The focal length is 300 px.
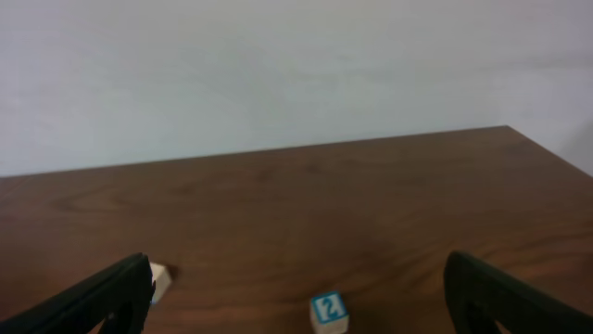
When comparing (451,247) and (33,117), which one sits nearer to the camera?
(451,247)

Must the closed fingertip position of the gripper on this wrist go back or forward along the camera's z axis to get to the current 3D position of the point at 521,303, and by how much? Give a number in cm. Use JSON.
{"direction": "back", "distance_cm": 3.2}

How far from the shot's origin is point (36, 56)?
0.47 m

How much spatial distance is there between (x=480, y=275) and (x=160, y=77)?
0.54m

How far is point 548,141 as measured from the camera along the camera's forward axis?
0.69m

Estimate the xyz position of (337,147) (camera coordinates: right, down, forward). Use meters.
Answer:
(0.087, -0.035, 0.596)

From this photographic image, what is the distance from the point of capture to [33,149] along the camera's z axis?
54.8cm

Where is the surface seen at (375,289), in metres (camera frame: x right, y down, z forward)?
(0.094, 0.142, 0.342)

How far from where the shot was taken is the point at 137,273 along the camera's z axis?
9.1 cm

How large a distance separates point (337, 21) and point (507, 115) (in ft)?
1.40

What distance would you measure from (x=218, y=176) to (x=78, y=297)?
1.542 feet

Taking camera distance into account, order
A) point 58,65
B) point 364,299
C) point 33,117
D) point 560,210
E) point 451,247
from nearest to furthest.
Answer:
point 364,299, point 451,247, point 560,210, point 58,65, point 33,117

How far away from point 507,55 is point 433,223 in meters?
0.38

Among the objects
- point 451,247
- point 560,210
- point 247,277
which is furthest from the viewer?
point 560,210

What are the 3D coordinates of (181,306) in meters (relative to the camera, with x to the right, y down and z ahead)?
(-0.126, 0.158, 0.335)

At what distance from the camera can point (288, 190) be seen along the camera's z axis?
49.3 cm

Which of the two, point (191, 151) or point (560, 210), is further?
point (191, 151)

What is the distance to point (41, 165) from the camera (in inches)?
22.19

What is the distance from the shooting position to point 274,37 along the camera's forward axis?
0.50 m

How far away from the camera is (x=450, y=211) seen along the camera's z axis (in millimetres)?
438

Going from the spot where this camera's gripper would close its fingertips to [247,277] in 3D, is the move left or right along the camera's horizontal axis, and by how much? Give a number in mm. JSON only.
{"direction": "left", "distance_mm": 55}

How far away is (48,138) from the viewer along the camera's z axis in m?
0.54

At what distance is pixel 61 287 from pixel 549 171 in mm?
746

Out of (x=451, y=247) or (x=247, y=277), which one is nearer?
(x=247, y=277)

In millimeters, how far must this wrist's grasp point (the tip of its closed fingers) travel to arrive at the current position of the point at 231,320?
269

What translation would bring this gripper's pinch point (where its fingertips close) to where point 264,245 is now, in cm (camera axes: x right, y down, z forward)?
(-3.9, 7.2, 30.8)

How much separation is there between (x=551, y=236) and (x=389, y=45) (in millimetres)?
374
